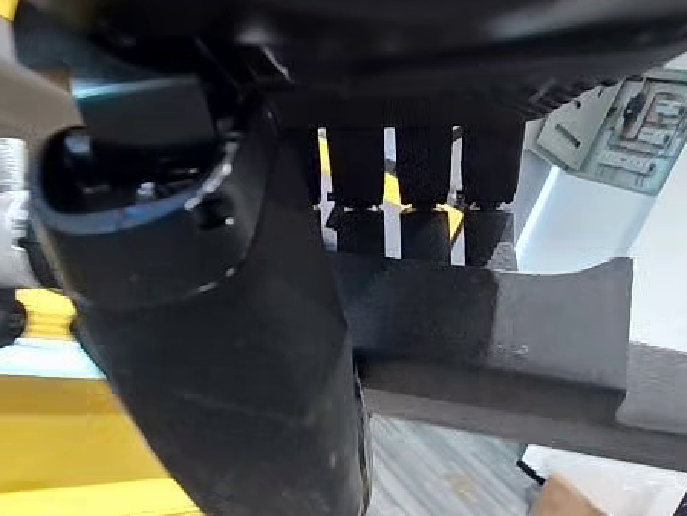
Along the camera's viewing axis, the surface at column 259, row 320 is 6.5 cm out.
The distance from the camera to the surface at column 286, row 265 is 6.7 cm.
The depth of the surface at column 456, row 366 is 9.1 cm.
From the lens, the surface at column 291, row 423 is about 7.7 cm away.
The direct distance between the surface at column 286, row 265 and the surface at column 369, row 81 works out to 2.8 cm.
